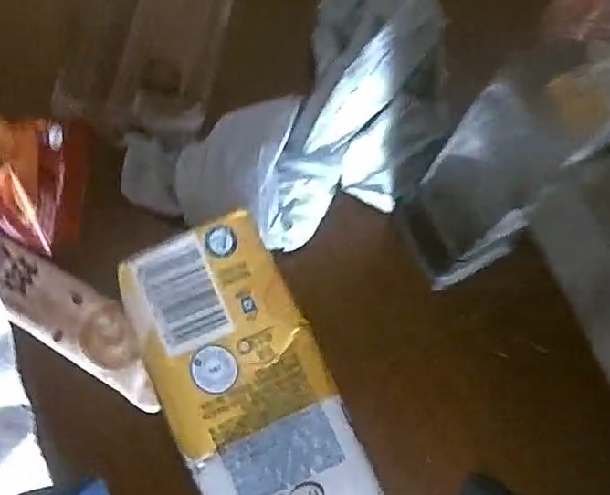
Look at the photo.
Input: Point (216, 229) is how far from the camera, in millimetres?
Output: ~204 mm
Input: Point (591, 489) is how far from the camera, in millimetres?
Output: ~243 mm
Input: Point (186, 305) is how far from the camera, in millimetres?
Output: ~198 mm
